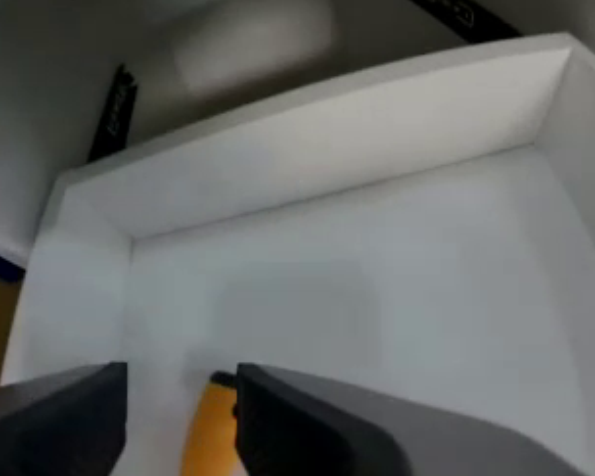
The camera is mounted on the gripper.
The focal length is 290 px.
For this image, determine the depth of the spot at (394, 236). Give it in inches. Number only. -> 7.4
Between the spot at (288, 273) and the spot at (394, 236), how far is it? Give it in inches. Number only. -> 2.6
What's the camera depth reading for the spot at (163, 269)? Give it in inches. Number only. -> 7.7
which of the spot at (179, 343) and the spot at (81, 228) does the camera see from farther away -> spot at (179, 343)
